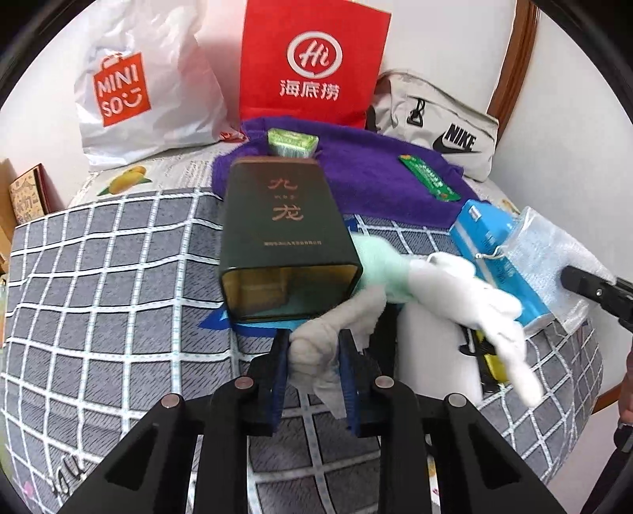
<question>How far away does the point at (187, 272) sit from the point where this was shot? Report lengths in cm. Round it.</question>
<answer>Around 17 cm</answer>
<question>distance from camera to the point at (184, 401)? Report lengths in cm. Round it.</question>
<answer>Around 7 cm</answer>
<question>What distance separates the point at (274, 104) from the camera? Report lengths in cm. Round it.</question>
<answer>Around 33 cm</answer>
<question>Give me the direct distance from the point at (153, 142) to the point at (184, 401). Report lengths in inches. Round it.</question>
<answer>Around 14 in</answer>
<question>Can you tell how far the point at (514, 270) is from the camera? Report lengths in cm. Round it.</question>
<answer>Around 17 cm</answer>
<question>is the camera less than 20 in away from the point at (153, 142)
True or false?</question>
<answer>True</answer>
